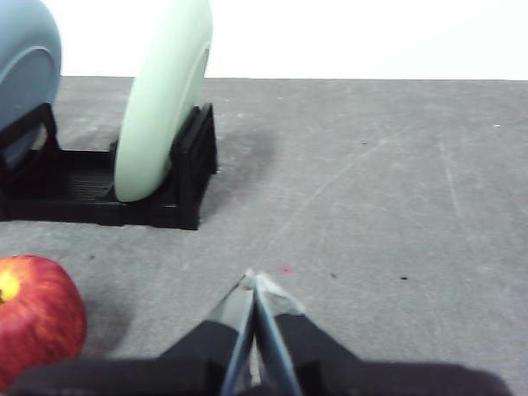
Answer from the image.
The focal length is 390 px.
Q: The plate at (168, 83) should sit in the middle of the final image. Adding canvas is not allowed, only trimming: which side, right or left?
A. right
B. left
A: A
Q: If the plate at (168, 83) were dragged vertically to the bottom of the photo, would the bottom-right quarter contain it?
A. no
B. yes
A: A
